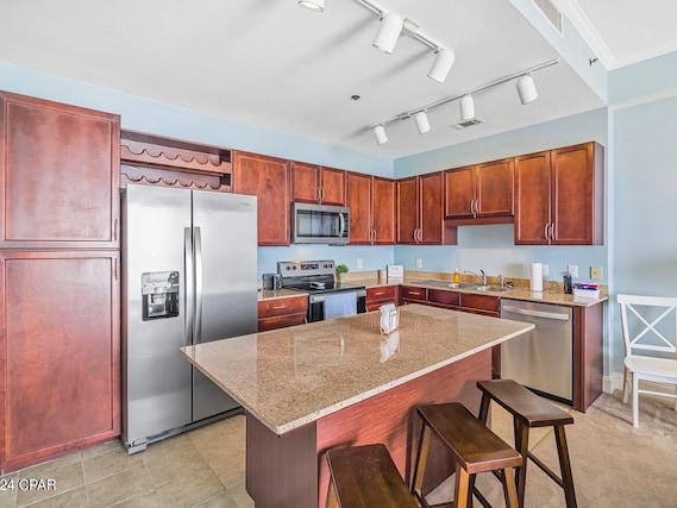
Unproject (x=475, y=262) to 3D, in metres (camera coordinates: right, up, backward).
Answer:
(1.66, -0.10, -4.18)

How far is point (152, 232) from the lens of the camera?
97.5 inches

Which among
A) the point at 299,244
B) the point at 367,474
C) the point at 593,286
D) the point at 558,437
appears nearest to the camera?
the point at 367,474

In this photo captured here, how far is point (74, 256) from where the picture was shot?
2.34 m

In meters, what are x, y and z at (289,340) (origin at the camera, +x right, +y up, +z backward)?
(-0.24, -0.44, -1.79)

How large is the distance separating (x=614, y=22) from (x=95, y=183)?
383cm

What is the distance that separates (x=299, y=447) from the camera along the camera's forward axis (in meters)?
1.41

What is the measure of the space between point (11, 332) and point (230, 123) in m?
2.45

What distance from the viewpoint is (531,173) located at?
3.35m

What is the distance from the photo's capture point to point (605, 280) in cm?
318

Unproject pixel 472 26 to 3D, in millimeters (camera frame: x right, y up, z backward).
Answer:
(772, 1300, -1980)

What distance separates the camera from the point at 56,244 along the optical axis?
7.50 ft

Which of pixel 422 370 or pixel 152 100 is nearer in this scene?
pixel 422 370

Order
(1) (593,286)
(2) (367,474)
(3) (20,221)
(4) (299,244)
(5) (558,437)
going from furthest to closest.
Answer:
(4) (299,244)
(1) (593,286)
(3) (20,221)
(5) (558,437)
(2) (367,474)

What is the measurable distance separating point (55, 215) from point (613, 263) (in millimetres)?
4447

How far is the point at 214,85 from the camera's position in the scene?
2.82 m

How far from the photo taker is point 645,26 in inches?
100

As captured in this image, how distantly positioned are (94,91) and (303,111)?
1.67 m

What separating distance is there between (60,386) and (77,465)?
51 cm

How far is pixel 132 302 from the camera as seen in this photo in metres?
2.41

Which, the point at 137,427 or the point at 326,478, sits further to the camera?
the point at 137,427

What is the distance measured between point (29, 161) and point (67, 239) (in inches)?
19.9

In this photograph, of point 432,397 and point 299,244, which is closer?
point 432,397
